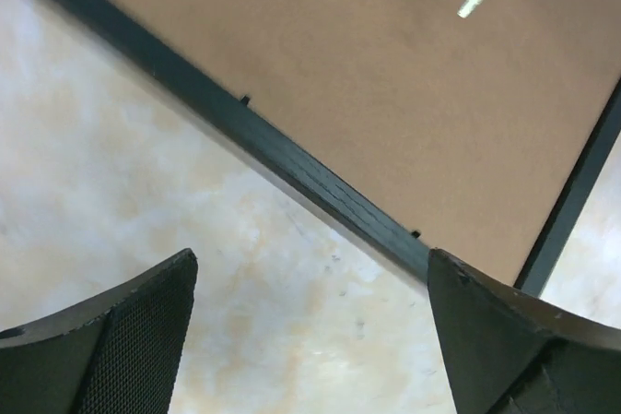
Along the gripper's pointing direction, the black frame bar seen at [184, 81] lies ahead of the fingertips by 9.4 cm.
Taken left-right from the claw, the black frame bar seen at [184, 81] is located 6.4 cm left.
